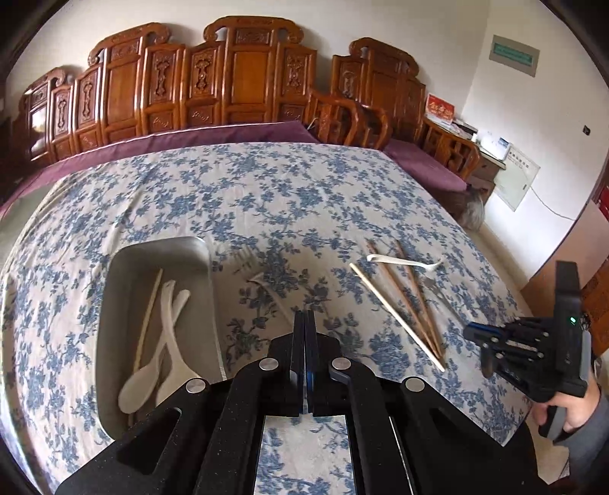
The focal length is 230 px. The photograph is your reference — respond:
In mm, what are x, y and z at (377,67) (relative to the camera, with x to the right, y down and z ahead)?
(441, -1160, 1012)

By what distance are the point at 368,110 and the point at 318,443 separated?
0.992m

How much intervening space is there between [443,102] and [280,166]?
5.237 feet

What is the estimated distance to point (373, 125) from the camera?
0.839 m

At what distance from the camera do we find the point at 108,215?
1.034ft

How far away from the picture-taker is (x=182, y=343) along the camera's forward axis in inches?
8.30

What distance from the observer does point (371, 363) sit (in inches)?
9.12

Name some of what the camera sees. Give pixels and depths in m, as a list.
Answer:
- metal tray (113, 304): 0.186 m
- pale chopstick (147, 316): 0.217 m

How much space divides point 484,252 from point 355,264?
162.4 cm

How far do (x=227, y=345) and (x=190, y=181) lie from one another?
1.125 feet

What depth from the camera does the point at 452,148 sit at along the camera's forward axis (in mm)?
1088

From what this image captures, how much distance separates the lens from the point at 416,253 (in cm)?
37.1

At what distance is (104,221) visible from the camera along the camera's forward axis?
0.304m

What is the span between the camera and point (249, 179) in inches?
17.43

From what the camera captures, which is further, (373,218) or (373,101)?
(373,101)

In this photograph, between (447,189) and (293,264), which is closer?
(293,264)

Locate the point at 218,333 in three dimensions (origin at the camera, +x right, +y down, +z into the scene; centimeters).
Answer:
(-9.1, 7.9, 22.8)

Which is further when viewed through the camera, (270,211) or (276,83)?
(276,83)
